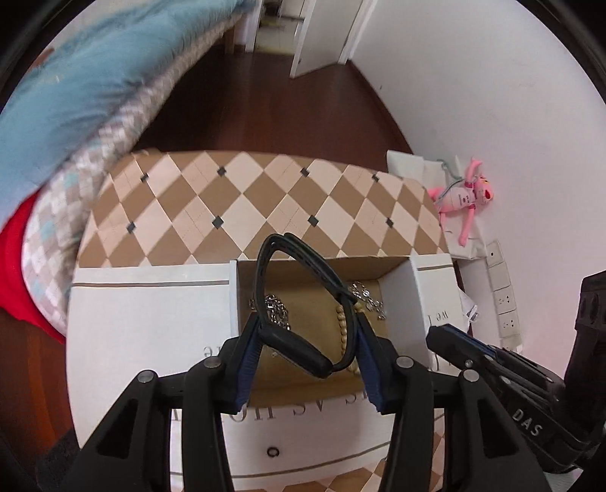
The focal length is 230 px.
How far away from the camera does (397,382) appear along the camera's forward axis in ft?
0.237

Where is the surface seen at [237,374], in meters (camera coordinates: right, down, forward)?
(-0.025, 0.044, 0.076)

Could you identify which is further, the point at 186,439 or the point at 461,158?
the point at 461,158

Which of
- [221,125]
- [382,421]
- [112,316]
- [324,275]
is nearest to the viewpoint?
[324,275]

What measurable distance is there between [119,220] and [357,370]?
0.349 metres

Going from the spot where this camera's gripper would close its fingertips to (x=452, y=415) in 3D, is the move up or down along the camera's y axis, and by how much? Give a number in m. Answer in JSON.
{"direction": "down", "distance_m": 0.023}

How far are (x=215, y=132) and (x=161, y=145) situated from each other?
26.2cm

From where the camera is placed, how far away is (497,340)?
1.959ft

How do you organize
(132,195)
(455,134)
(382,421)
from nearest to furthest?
(382,421) < (132,195) < (455,134)

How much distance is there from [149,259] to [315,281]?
0.647 feet

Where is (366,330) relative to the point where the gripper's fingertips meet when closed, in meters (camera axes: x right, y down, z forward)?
(0.029, -0.001, -0.028)

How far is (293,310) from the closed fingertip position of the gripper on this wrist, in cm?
12.0

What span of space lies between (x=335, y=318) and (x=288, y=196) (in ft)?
0.552

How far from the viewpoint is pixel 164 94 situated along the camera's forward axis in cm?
40.4

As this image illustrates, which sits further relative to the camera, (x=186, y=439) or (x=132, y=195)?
(x=132, y=195)

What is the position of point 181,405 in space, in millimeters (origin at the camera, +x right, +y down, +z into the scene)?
(-46, 56, 65)

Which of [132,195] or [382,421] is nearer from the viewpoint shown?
[382,421]

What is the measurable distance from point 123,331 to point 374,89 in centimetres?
188.0

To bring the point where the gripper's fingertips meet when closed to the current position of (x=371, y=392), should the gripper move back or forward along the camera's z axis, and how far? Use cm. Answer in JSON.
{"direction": "back", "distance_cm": 5.3}

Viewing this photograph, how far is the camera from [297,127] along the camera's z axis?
104.7 centimetres

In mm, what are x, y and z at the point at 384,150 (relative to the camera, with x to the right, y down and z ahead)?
(448, -601, 1152)

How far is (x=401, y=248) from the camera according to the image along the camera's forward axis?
318 millimetres

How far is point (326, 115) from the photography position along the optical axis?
1.149 meters

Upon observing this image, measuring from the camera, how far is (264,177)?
308 millimetres

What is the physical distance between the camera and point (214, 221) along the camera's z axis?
26.6 cm

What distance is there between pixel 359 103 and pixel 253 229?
151.8 centimetres

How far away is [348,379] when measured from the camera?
22.0cm
